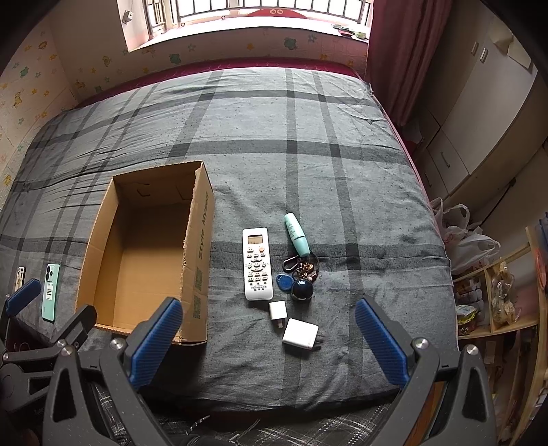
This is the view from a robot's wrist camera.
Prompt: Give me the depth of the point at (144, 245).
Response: 15.7 inches

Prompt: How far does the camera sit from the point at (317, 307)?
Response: 13.8 inches

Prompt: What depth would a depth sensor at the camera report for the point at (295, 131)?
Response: 21.5 inches

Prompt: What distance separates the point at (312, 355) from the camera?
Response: 12.3 inches

